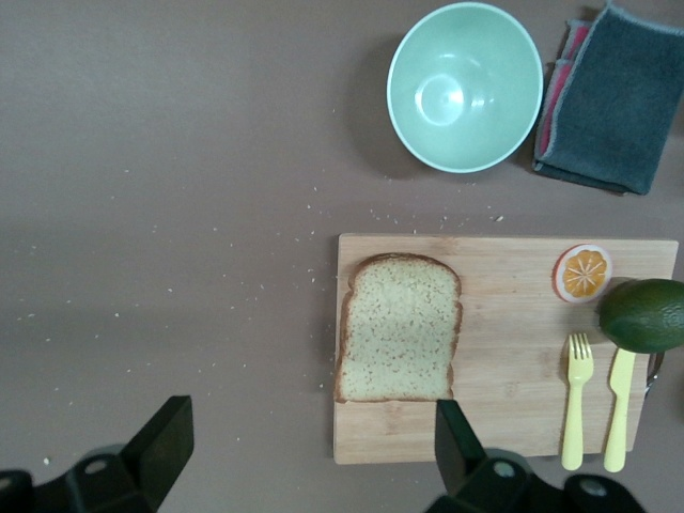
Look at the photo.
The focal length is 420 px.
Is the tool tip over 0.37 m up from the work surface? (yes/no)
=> no
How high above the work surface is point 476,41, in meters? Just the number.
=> 0.03
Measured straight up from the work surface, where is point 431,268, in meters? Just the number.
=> 0.03
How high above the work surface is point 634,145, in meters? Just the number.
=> 0.02
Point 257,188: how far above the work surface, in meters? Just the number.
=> 0.00
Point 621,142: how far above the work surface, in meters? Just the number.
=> 0.02
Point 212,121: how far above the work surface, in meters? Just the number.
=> 0.00
